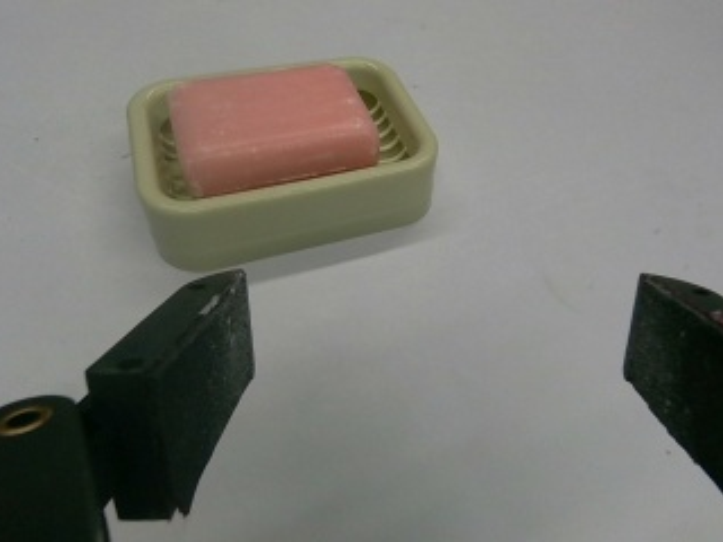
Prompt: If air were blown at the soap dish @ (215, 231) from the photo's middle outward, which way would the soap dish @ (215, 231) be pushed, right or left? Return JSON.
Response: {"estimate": "left"}

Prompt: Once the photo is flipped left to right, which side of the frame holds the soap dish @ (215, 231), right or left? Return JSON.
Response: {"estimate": "right"}

